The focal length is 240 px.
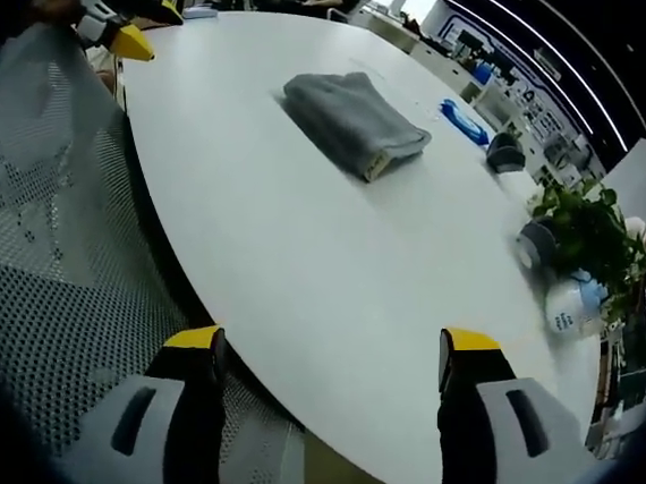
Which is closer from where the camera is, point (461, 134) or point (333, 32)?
point (461, 134)

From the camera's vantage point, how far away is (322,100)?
0.902ft

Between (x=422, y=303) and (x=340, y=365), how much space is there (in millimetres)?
112

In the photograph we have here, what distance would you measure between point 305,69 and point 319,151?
248mm

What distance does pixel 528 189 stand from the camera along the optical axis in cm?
62.3

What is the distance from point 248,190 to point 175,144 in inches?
4.21

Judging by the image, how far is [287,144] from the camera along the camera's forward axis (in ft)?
0.871

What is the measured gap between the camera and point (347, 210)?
25.2 centimetres

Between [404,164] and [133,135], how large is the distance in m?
0.372

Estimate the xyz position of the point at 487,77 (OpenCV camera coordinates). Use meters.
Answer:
(2.235, -2.165, 2.071)

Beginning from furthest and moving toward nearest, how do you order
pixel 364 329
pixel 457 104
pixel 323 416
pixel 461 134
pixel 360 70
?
pixel 457 104
pixel 461 134
pixel 360 70
pixel 364 329
pixel 323 416

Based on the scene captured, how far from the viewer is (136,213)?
0.548ft

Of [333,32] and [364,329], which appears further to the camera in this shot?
[333,32]

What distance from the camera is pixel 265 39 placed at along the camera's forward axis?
41.5cm

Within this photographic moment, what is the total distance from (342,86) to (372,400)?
15.63 inches

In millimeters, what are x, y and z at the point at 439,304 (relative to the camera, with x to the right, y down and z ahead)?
(129, 71, 240)

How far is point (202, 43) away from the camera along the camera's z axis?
0.327 m

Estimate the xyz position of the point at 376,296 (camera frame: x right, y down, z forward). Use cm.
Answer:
(5.0, 5.2, 21.8)

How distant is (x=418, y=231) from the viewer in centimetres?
27.8

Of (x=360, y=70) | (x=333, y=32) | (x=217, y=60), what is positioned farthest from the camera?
(x=333, y=32)

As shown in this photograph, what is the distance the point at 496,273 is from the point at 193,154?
449 mm

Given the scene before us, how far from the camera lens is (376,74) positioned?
1.654 ft
